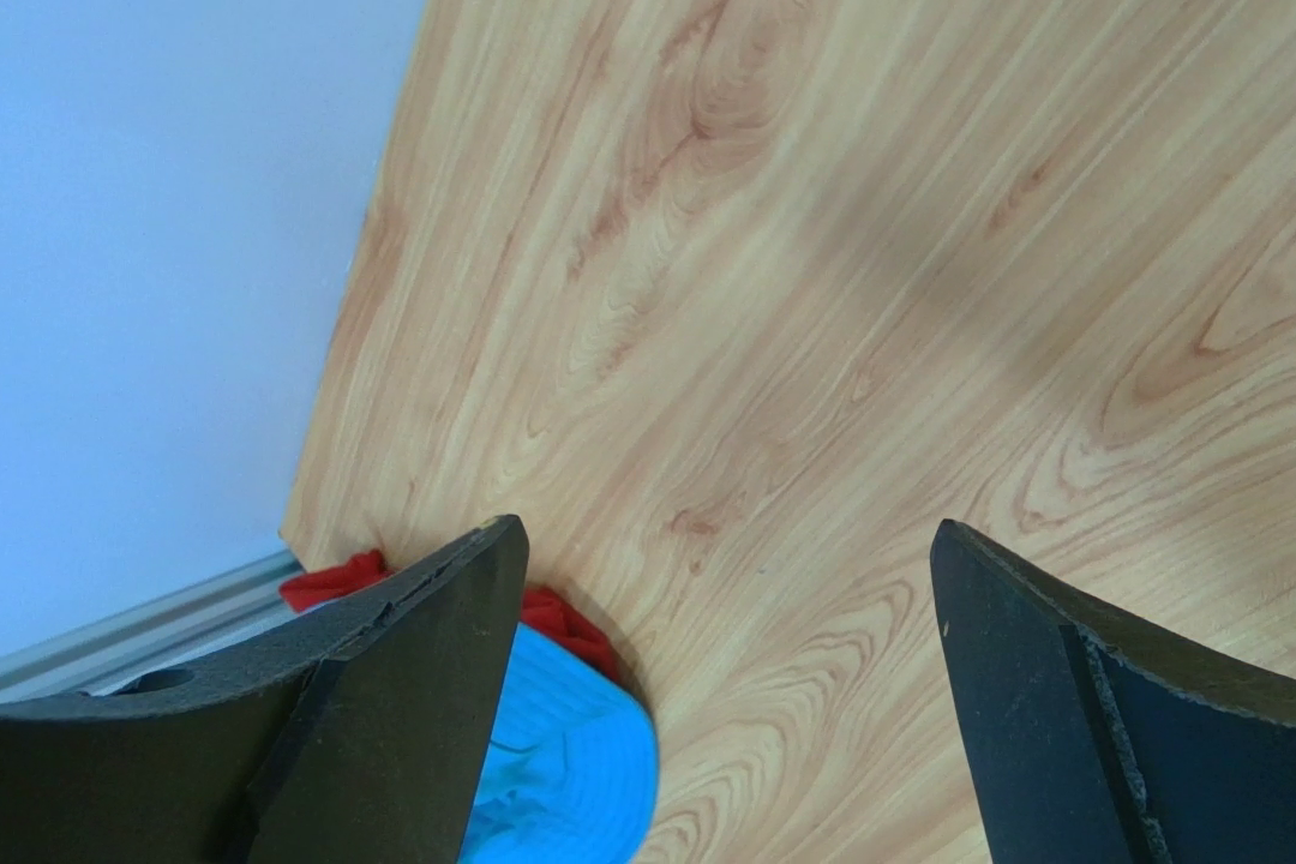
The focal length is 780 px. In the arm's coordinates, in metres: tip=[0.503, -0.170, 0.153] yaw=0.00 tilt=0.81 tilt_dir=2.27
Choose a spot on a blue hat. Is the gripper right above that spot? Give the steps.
Blue hat: at (564, 799)
Where the gripper would land: (965, 402)
Error right in the image ≈ -0.199 m
Error up in the image ≈ -0.256 m
Image right, in the arm's axes = (cos(yaw), sin(yaw)) = (cos(0.00), sin(0.00)) = (1.000, 0.000)
Image up, in the arm's axes = (-sin(yaw), cos(yaw)) = (0.000, 1.000)
Move = error right × image right + error up × image up = -0.199 × (1.000, 0.000) + (-0.256) × (0.000, 1.000) = (-0.199, -0.256) m
Target = tip + move = (0.503, -0.170) + (-0.199, -0.256) = (0.304, -0.426) m
Length of the move = √((-0.199)² + (-0.256)²) = 0.324 m
Lined up (within 0.02 m)? 0.324 ≥ 0.02, so no
